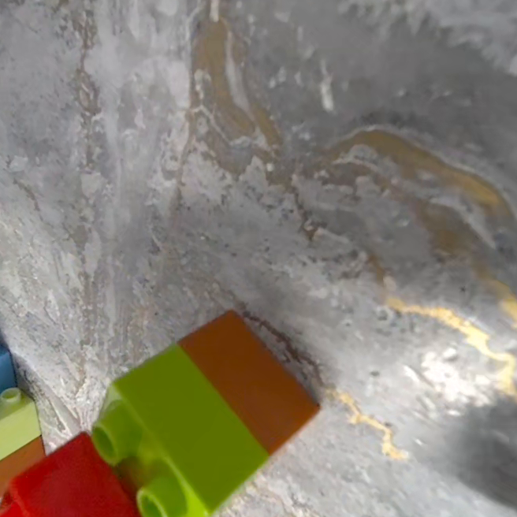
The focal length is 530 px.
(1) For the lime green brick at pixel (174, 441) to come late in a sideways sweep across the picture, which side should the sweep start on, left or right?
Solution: Right.
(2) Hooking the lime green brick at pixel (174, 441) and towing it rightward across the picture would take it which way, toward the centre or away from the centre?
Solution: Toward the centre.
